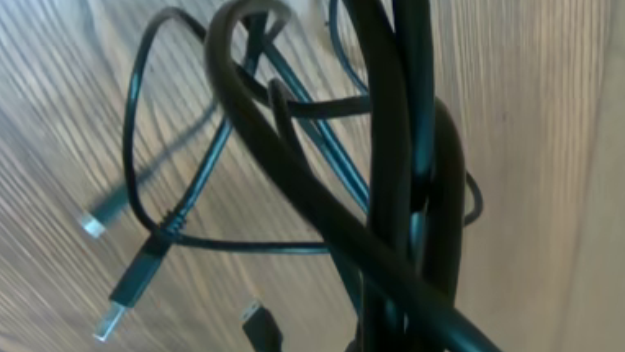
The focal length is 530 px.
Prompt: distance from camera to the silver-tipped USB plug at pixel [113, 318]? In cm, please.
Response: It's about 44.1 centimetres away.

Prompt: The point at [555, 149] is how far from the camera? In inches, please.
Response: 20.2 inches from the camera.

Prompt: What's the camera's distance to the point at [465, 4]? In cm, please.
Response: I'd estimate 38.0 centimetres.

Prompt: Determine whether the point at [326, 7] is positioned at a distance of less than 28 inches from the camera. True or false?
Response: true

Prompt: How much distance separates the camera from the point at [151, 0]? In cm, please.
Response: 31.4 centimetres, roughly.

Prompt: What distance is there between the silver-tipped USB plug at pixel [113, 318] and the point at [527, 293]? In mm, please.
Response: My estimate is 492 millimetres.

